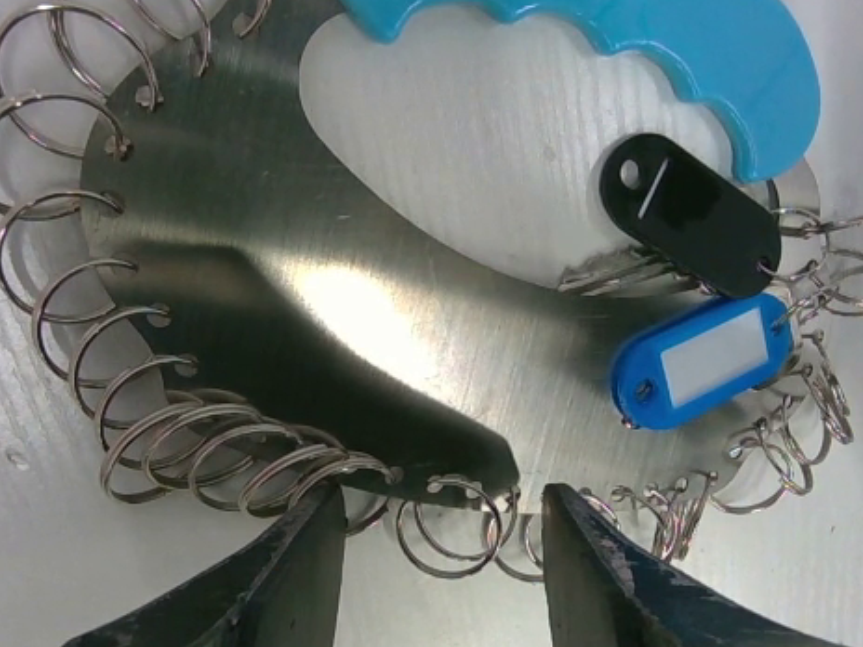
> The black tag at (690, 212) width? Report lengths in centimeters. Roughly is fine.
2cm
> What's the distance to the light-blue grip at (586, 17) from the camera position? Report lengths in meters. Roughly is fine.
0.14m
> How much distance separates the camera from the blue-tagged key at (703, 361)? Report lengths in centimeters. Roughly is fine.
17cm
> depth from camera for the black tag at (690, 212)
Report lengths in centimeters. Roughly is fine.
16cm
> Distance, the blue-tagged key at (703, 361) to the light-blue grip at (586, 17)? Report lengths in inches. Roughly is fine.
3in
